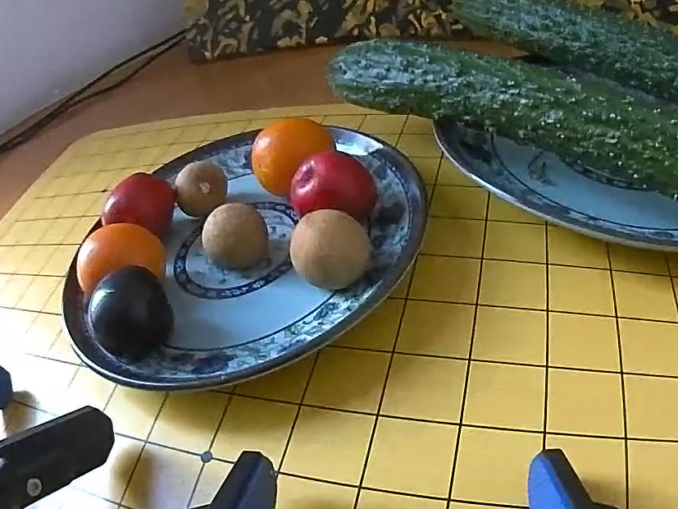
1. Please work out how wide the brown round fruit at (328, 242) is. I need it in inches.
approx. 1.0 in
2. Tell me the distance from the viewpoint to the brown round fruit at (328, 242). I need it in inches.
approx. 6.1 in
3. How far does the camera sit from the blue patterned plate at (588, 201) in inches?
approx. 7.4 in
